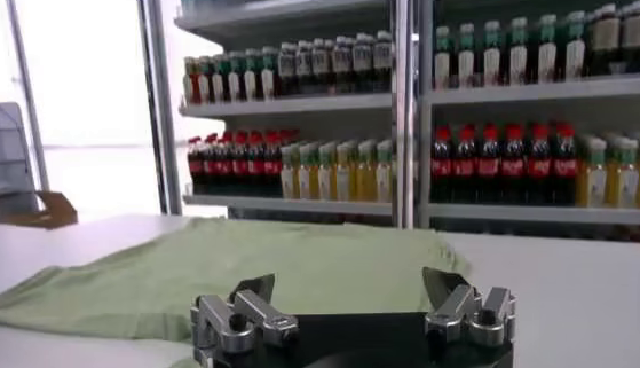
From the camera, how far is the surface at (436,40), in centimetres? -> 118.6 cm
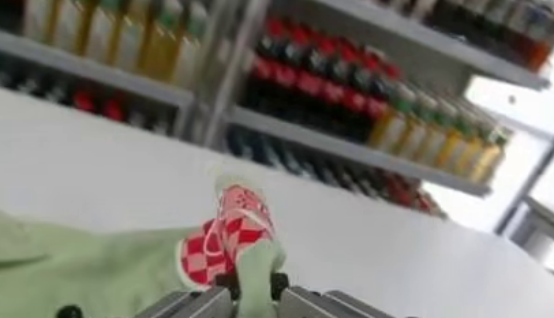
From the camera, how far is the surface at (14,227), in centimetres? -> 32.9 cm
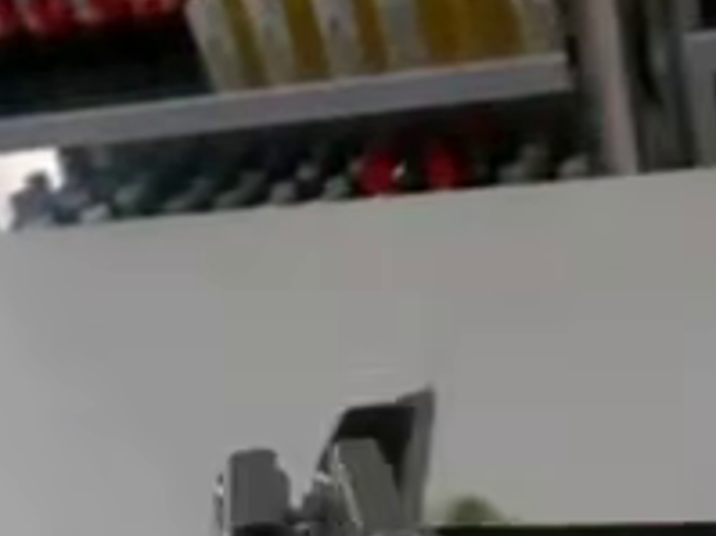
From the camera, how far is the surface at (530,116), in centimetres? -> 139.8 cm
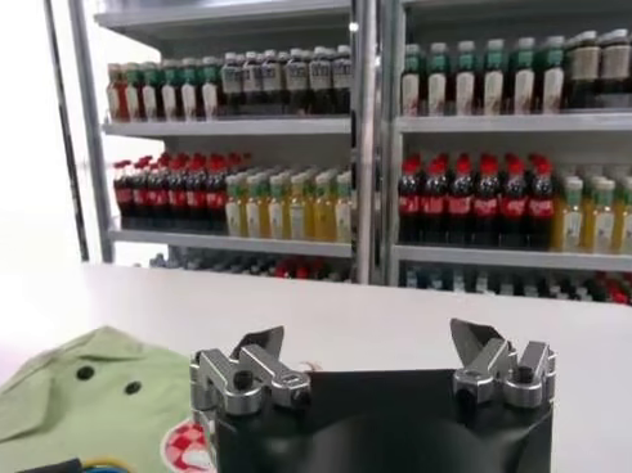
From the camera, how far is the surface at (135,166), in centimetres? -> 153.0 cm
